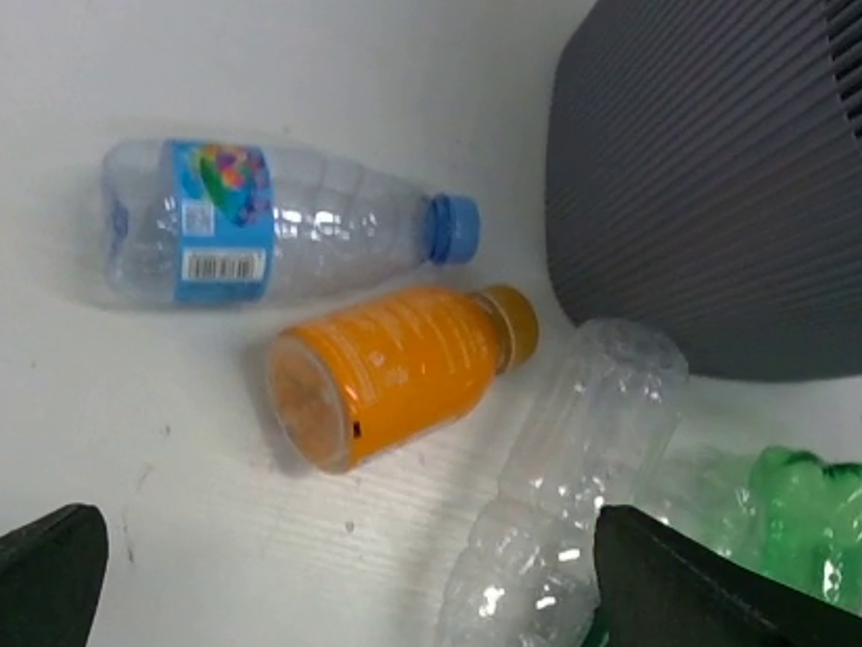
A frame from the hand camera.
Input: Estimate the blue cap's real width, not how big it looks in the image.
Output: 2.3 centimetres
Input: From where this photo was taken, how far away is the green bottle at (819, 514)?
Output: 36.5 centimetres
